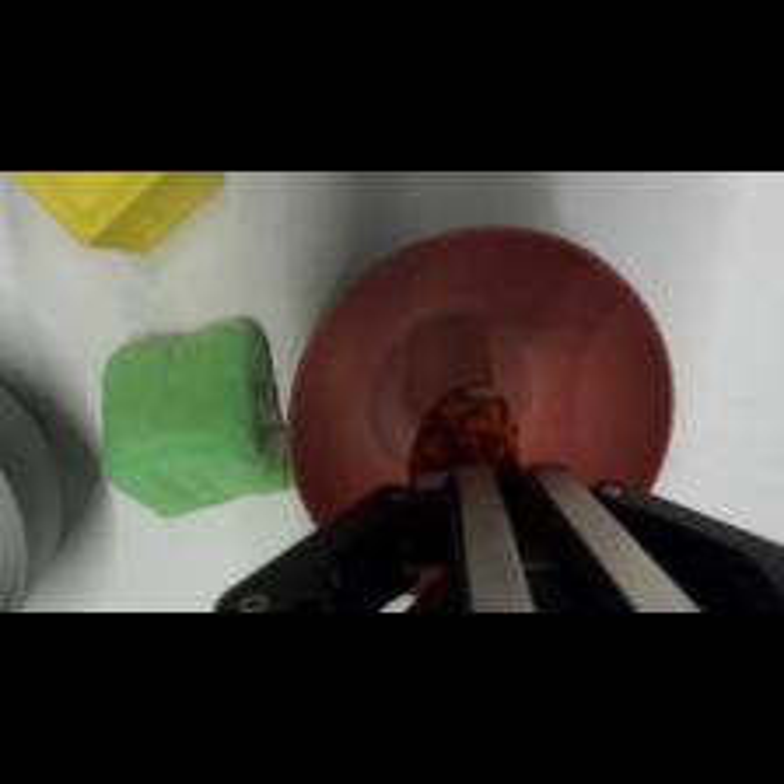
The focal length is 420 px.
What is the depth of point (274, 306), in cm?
22.3
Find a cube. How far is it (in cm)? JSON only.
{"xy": [190, 421], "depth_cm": 19.1}
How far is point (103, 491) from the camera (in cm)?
24.1
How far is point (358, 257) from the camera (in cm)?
22.1
